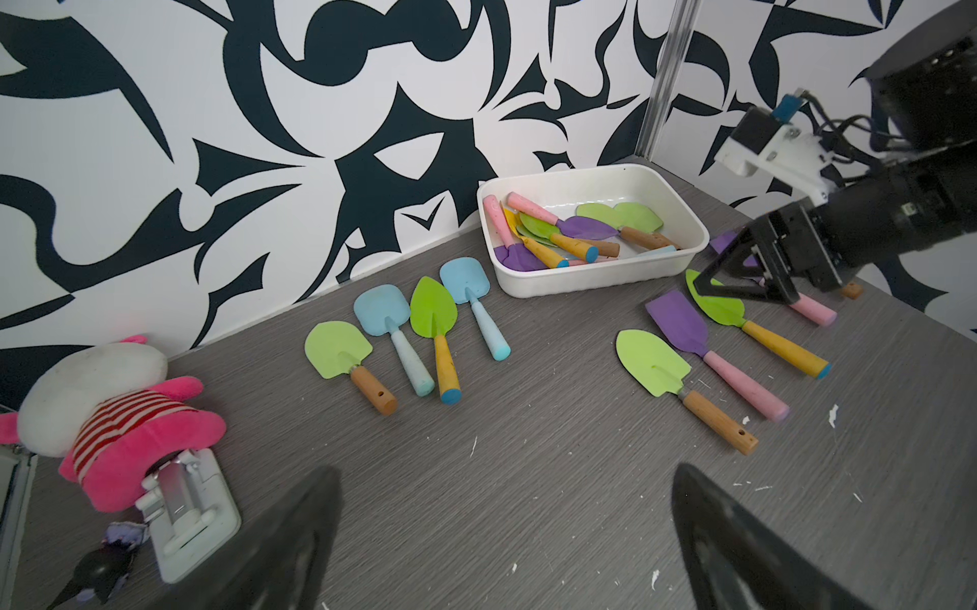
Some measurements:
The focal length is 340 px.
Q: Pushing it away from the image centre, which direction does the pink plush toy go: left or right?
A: left
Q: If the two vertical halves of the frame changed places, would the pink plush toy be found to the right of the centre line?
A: yes
